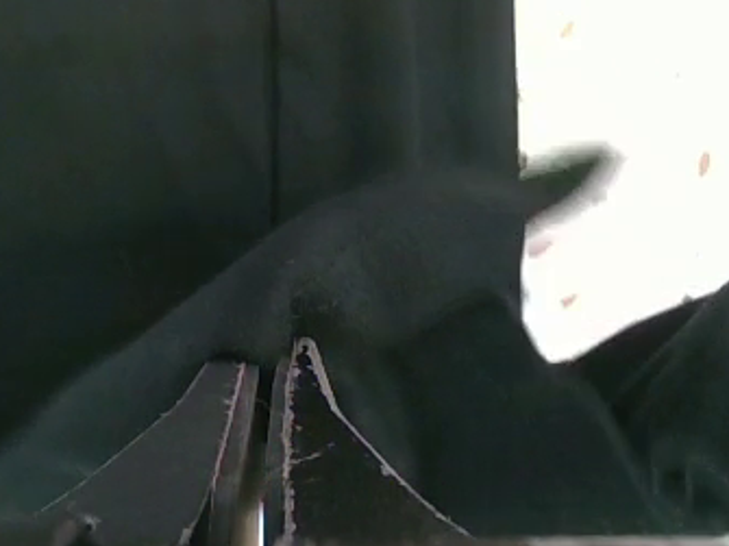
Q: Measure the straight-line distance from the surface at (x=714, y=59) to the surface at (x=706, y=29). Report lengths in cm. Number only.
A: 1.7
Q: Work out how far the surface at (x=349, y=20) is from the camera's viewpoint. Report lengths in cm. Number only.
A: 29.5
Q: In terms of distance to the camera, which is greater: the surface at (x=57, y=338) or the surface at (x=714, y=59)?
A: surface at (x=714, y=59)
